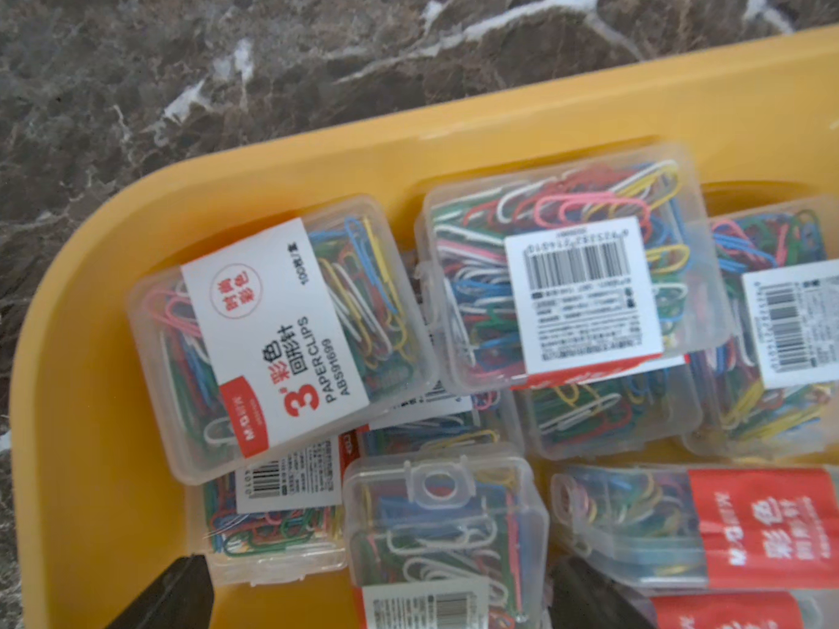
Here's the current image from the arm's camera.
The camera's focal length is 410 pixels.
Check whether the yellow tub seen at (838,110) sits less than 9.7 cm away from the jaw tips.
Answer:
no
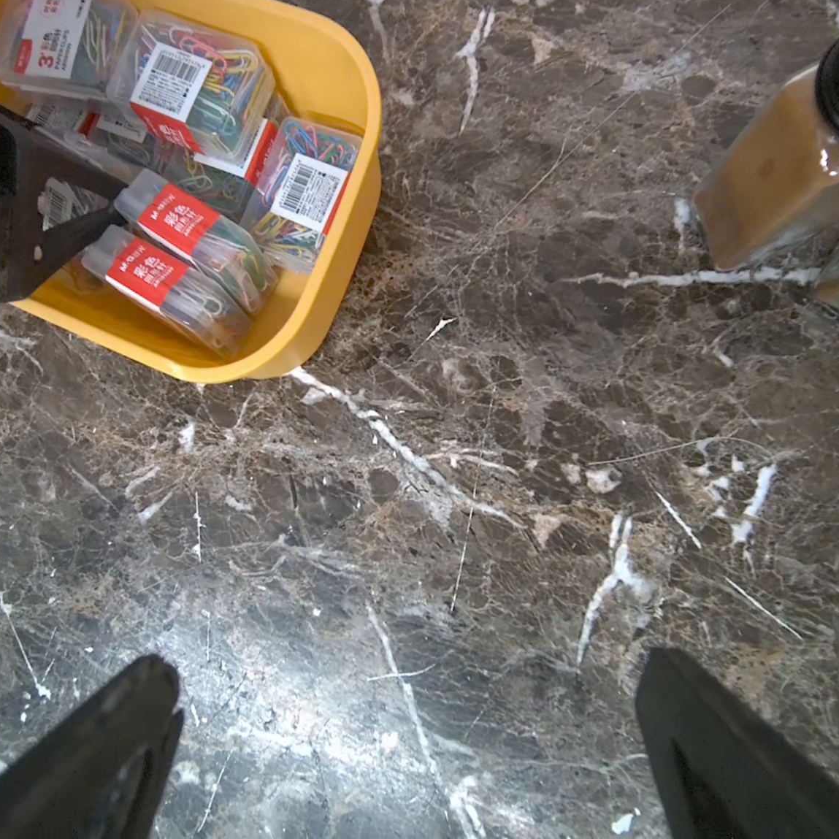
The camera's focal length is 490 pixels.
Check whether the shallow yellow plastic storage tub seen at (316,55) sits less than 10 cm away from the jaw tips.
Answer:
no
